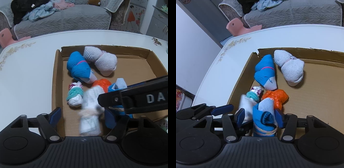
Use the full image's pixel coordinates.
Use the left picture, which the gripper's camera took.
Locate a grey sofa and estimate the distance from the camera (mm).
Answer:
(58, 23), 825 mm

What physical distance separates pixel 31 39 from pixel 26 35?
2.167 feet

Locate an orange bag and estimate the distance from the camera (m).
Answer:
[102, 84], 0.189 m

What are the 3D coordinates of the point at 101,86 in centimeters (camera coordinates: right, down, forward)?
(3.4, 0.5, 18.6)

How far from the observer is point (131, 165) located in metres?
0.033

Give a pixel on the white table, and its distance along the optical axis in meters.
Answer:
(19, 80), 0.235 meters

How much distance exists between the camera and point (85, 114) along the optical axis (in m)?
0.153

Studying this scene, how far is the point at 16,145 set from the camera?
0.141ft

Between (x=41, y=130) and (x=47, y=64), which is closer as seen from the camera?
(x=41, y=130)

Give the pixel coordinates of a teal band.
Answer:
(75, 95)

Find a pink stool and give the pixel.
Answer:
(5, 37)

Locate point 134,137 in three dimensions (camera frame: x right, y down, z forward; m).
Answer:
(0.037, 0.038, 0.056)

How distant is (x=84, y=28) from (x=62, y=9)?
37.1 centimetres

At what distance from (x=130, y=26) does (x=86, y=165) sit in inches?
63.26

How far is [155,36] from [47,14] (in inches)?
54.47

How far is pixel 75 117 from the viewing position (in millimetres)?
182

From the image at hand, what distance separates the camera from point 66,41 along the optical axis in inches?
13.24

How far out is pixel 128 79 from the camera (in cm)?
23.7

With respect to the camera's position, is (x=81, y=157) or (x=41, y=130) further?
(x=41, y=130)

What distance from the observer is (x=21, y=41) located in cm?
36.0

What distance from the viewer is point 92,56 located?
0.728 feet

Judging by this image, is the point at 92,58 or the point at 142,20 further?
the point at 142,20

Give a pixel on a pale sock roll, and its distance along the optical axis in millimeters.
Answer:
(102, 60), 213 millimeters
